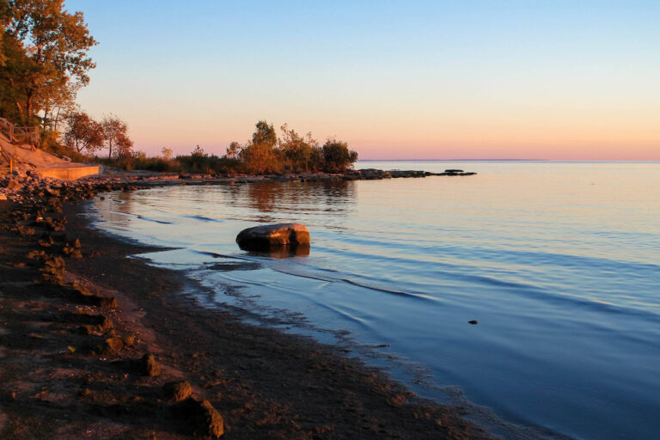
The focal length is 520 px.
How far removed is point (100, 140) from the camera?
72.9 metres

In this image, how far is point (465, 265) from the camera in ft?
46.8

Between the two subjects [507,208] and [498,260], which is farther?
[507,208]

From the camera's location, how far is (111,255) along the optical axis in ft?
44.8

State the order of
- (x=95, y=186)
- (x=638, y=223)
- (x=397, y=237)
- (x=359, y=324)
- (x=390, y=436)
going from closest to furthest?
(x=390, y=436) → (x=359, y=324) → (x=397, y=237) → (x=638, y=223) → (x=95, y=186)

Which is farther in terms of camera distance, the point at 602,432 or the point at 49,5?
the point at 49,5

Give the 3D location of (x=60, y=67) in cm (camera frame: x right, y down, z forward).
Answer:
(-2541, -1439, 4941)

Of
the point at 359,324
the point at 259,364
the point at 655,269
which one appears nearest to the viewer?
the point at 259,364

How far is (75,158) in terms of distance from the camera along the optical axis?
6669 cm

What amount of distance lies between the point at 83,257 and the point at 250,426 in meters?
10.1

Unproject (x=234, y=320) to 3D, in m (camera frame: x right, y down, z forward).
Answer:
(-1.52, 1.59, 8.34)

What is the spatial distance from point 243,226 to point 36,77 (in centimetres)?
3378

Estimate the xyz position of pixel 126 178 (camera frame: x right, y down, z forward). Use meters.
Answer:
(-22.70, -4.65, 58.50)

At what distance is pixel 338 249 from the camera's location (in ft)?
55.1

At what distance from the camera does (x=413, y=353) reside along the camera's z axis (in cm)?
722

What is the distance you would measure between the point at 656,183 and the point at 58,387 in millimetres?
74433

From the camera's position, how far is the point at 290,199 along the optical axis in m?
39.0

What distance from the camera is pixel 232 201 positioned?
36.7 meters

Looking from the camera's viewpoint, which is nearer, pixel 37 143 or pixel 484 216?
pixel 484 216

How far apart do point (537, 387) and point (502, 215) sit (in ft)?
77.8

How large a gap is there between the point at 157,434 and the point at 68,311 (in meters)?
4.03

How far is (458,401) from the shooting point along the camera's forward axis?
5602mm

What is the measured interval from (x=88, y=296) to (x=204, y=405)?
185 inches
